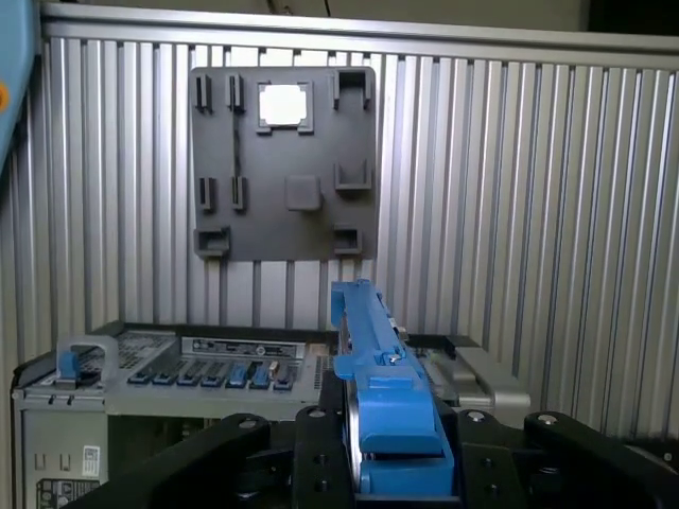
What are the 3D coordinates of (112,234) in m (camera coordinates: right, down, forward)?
(-0.263, -0.030, 0.486)

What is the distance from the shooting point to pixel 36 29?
43.9 cm

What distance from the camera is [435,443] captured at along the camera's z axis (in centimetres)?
10.0

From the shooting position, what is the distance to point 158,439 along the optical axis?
0.436 metres

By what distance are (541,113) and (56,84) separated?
55.7cm

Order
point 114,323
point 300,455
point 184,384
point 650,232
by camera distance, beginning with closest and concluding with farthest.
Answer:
point 300,455
point 184,384
point 114,323
point 650,232

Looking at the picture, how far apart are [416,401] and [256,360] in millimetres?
377

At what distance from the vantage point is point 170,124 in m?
0.476

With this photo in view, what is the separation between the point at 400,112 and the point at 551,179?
0.194 m

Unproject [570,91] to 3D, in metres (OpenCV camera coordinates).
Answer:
(0.271, -0.198, 0.487)

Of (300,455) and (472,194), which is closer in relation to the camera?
(300,455)

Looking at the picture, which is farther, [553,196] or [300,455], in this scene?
[553,196]

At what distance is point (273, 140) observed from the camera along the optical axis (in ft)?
1.549

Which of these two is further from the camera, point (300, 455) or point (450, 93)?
point (450, 93)

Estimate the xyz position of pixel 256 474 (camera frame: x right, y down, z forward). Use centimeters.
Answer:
(-2.1, 5.3, 10.4)

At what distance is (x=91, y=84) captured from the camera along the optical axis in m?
0.471

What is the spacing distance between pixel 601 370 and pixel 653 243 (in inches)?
6.57

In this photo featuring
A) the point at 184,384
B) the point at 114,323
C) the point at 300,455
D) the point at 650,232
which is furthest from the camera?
the point at 650,232

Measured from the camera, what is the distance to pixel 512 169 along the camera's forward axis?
490 mm

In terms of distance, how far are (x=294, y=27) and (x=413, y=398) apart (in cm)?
47.7

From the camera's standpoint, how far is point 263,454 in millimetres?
104

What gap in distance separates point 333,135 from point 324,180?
0.170 ft

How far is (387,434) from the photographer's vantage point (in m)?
0.101
